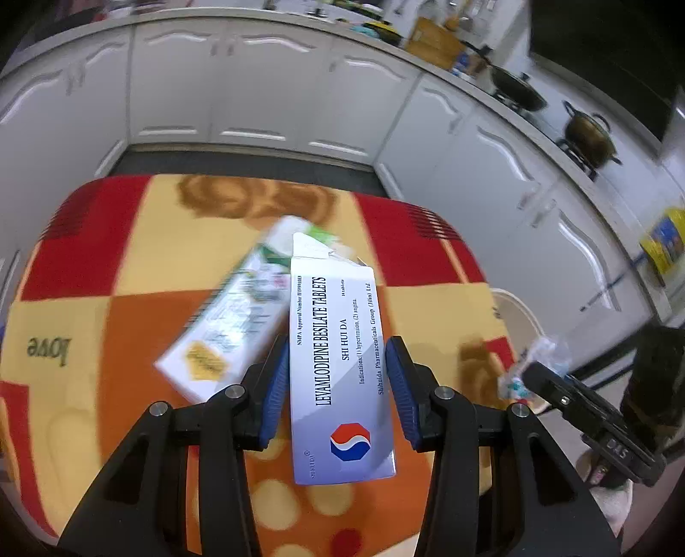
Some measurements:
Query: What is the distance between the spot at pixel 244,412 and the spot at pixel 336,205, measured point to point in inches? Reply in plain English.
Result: 11.1 inches or so.
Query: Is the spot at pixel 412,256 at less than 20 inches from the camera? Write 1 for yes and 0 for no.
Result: 1
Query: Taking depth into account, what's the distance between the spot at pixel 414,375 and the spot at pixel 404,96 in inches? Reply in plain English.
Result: 56.0 inches or so.
